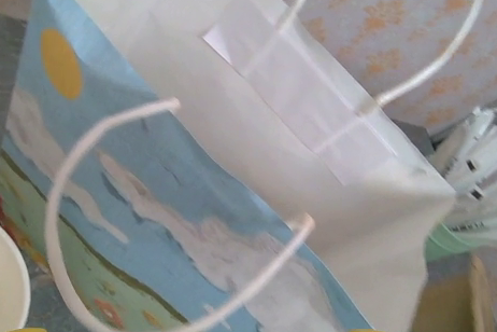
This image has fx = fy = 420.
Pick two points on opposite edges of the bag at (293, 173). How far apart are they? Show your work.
Real size ≈ 25.7 cm
Edges: (6, 130), (452, 197)
Size in pixels = √((452 − 6)² + (197 − 130)²) = 451 px
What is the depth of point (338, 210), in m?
0.272
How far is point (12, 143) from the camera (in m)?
0.261
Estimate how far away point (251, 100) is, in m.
0.268
